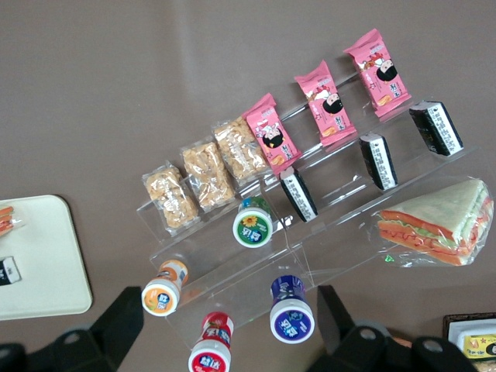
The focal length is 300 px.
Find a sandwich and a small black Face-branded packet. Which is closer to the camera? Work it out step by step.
Sandwich: pixel (443, 224), depth ≈ 32.8 cm
Small black Face-branded packet: pixel (431, 118), depth ≈ 39.9 cm
Comparison: 32.8 < 39.9
Answer: sandwich
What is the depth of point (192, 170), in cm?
52.9
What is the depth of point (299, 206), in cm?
43.3
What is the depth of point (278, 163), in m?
0.499
